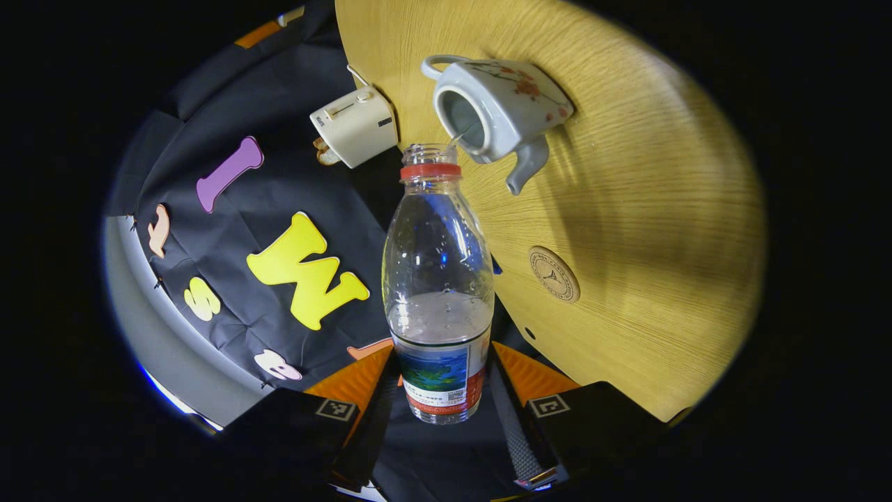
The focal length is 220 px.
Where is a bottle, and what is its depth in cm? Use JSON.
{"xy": [437, 288], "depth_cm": 9.6}
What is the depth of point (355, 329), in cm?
66.5
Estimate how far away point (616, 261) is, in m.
0.157
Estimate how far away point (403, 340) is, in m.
0.104
